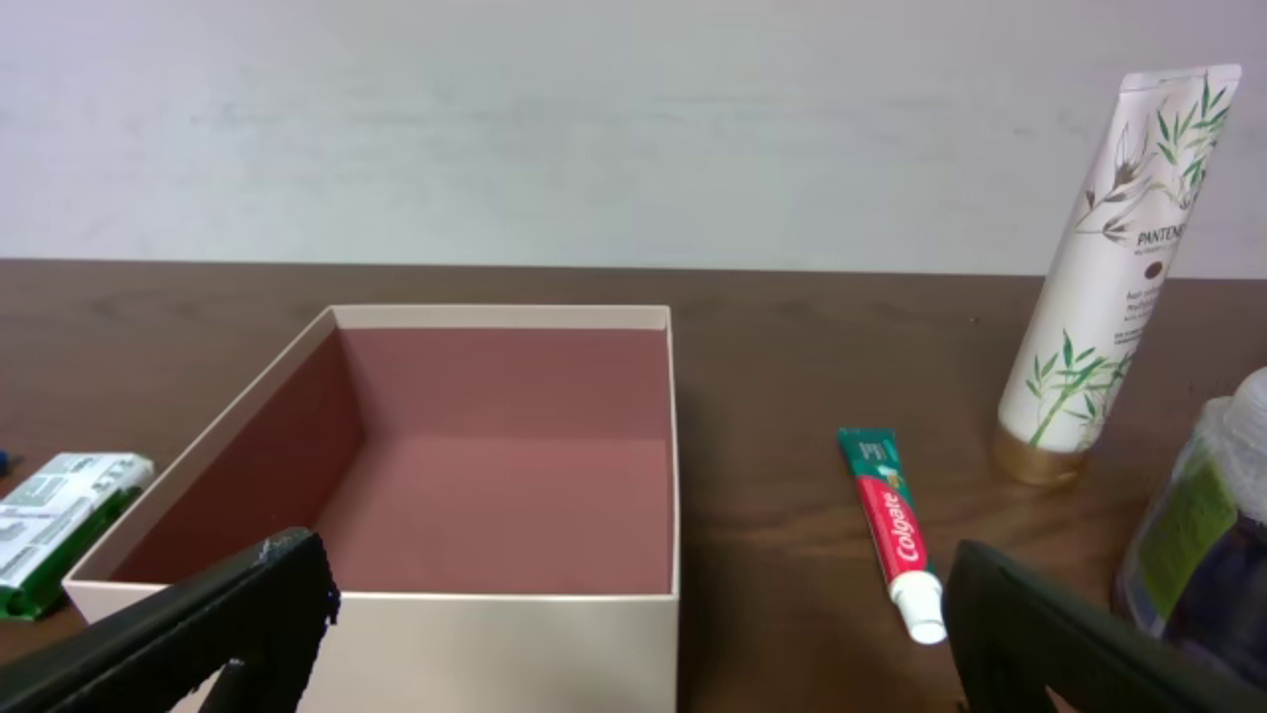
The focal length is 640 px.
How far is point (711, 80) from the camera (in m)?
0.518
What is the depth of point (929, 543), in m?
0.320
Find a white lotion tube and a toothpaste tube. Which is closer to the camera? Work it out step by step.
White lotion tube: at (1145, 177), depth ≈ 27.0 cm
Toothpaste tube: at (868, 444), depth ≈ 37.1 cm
Comparison: 27.0 < 37.1
Closer to the camera: white lotion tube
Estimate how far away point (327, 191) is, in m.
0.599
